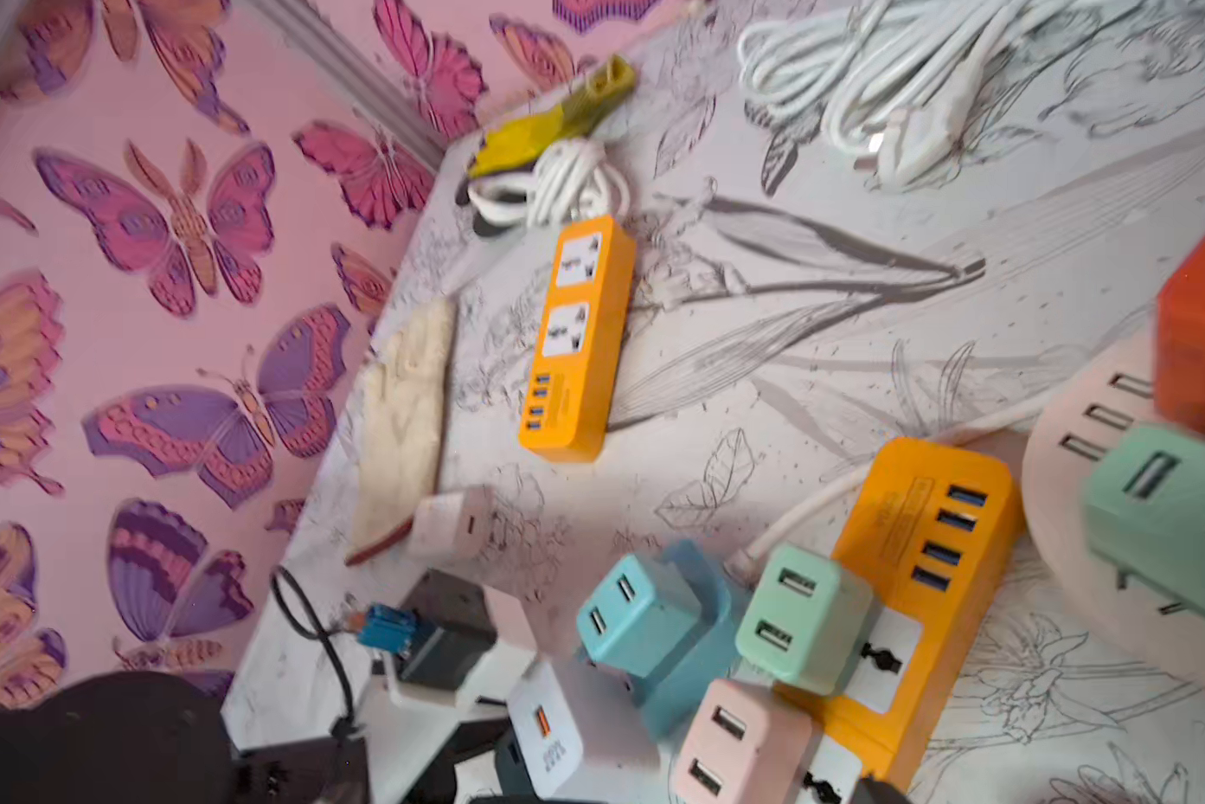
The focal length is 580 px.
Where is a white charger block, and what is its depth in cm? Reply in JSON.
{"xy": [588, 748], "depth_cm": 22.3}
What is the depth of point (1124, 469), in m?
0.15
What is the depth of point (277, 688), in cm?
58.0
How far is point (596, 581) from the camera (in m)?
0.35
